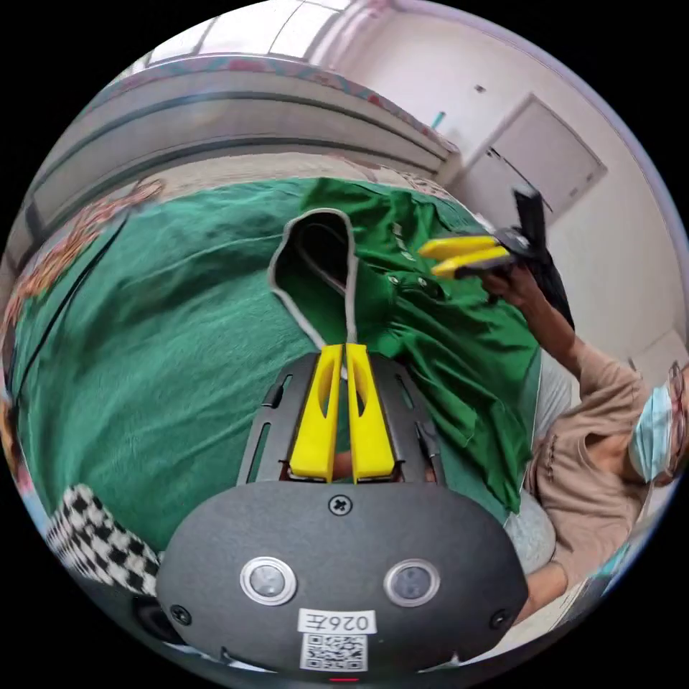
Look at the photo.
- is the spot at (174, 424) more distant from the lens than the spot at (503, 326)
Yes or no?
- no
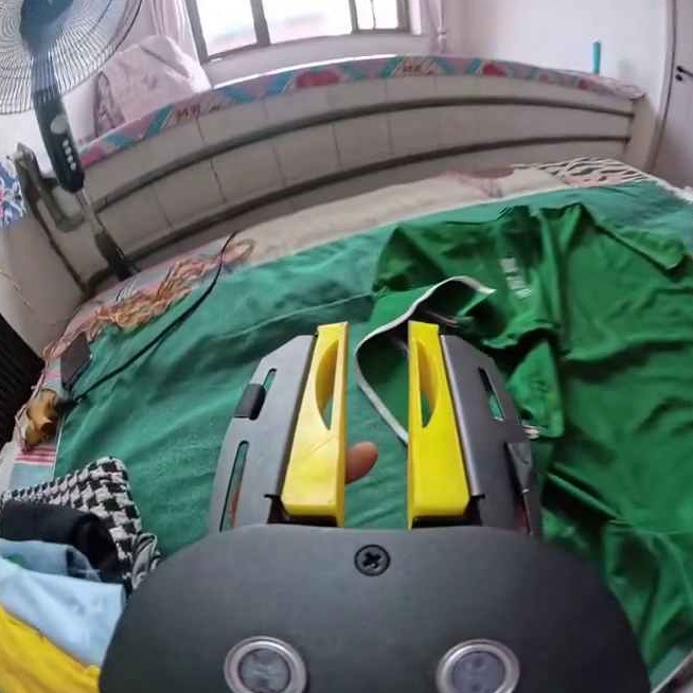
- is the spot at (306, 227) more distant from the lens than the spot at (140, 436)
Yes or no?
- yes
